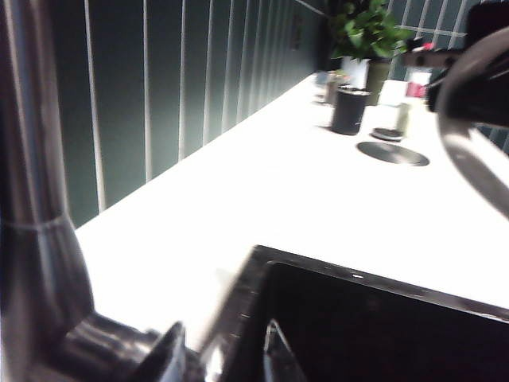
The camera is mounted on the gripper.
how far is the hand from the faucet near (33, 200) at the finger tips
~95 mm
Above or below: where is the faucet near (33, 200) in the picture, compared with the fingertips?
above
